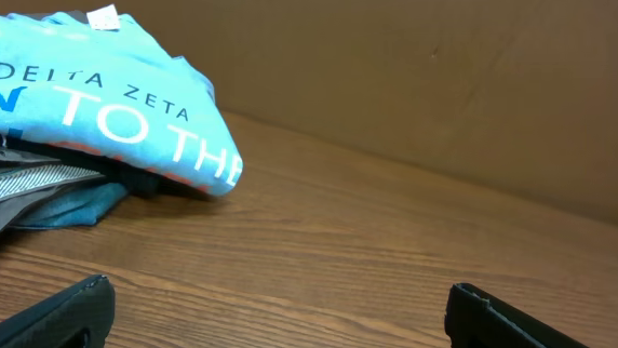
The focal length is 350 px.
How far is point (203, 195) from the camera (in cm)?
39.3
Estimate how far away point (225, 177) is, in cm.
34.3
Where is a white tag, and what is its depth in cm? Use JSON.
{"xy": [103, 18], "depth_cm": 33.8}
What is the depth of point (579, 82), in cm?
57.8
